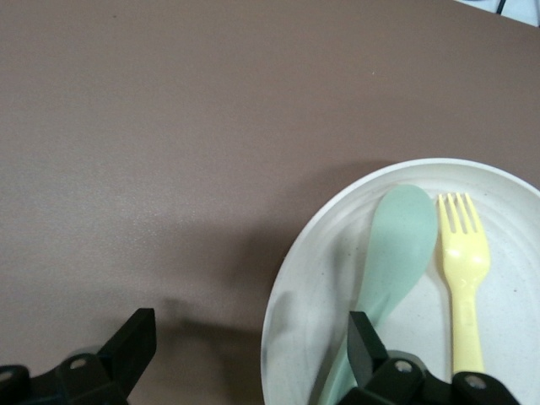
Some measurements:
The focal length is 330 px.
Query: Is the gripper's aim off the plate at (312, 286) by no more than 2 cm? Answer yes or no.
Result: no
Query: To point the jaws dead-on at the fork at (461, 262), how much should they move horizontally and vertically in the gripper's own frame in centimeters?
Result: 11.7 cm to the right, 2.9 cm up
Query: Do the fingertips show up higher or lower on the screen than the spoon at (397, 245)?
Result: lower
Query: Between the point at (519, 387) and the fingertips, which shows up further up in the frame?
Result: the fingertips
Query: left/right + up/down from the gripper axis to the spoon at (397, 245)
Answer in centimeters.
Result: 7.7 cm to the right, 4.0 cm up
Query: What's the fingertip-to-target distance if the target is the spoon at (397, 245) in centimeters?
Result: about 8.8 cm
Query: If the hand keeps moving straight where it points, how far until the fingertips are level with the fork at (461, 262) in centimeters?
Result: about 2.1 cm
